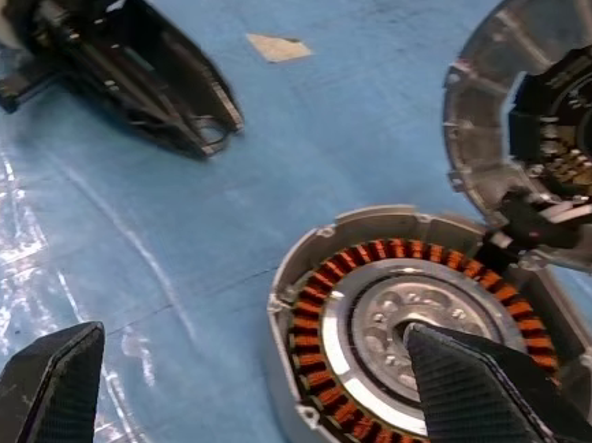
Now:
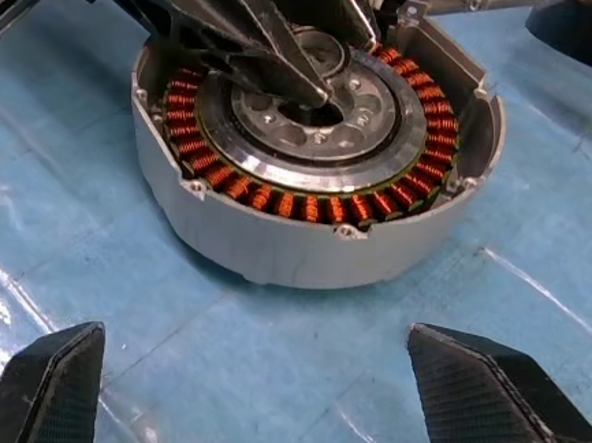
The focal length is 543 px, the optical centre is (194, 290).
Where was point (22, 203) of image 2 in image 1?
[156, 358]
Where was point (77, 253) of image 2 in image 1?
[194, 418]
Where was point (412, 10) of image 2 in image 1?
[535, 258]
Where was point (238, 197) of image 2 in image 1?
[343, 424]
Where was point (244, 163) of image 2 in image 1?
[353, 389]
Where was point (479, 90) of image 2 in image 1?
[586, 357]
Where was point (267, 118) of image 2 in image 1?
[379, 347]
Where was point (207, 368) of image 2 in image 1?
out of view
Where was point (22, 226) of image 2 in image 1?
[153, 381]
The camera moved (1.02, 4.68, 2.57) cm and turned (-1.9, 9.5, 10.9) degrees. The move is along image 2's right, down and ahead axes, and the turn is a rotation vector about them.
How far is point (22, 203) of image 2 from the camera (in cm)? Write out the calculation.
Same point in image 1: (156, 358)
Lens distortion: small
Without the rotation = (156, 358) rotated by (1.9, -9.5, -10.9) degrees = (77, 356)
Parallax in y = 356 - 203 = 153 px
Pixels from centre = 356 - 290 = 66 px
Depth = (focal length * move down - pixels from centre * move ahead) / parallax = (543 * 4.68 - 66 * 2.57) / 153 = (2541.24 - 169.62) / 153 = 2371.62 / 153 = 15.5 cm
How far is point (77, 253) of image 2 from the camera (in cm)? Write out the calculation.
Same point in image 1: (194, 418)
Lens distortion: small
Without the rotation = (194, 418) rotated by (1.9, -9.5, -10.9) degrees = (127, 407)
Parallax in y = 407 - 253 = 154 px
Pixels from centre = 407 - 290 = 117 px
Depth = (focal length * move down - pixels from centre * move ahead) / parallax = (543 * 4.68 - 117 * 2.57) / 154 = (2541.24 - 300.69) / 154 = 2240.55 / 154 = 14.5 cm
